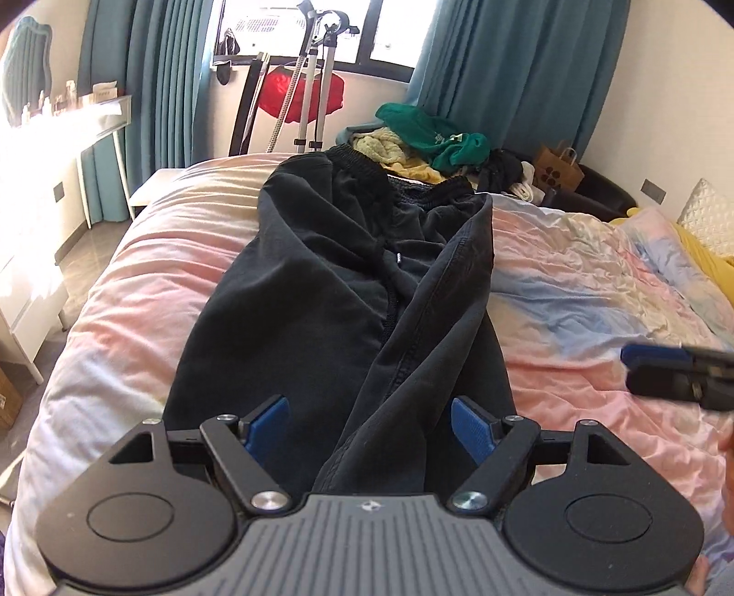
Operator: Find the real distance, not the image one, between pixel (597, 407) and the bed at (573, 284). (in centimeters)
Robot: 35.9 centimeters
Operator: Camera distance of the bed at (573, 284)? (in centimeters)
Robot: 66.3 centimeters
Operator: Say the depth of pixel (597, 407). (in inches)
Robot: 15.4 inches
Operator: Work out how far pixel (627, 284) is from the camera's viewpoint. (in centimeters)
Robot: 77.5 centimeters
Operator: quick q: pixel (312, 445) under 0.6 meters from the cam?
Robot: yes
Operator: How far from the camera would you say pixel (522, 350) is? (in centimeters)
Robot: 43.5 centimeters
